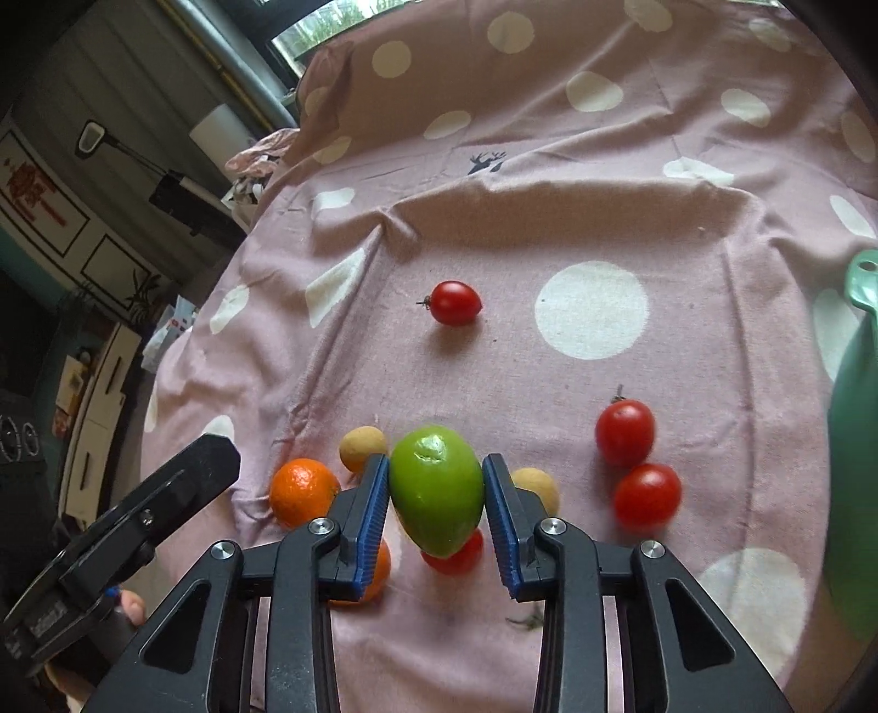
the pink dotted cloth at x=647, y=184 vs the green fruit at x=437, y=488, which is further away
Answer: The pink dotted cloth.
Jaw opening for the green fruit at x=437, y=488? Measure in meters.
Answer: 0.031 m.
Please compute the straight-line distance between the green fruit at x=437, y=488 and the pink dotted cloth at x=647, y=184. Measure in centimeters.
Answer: 21.9 cm.
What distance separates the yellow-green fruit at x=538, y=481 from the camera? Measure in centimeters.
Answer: 12.9 cm.
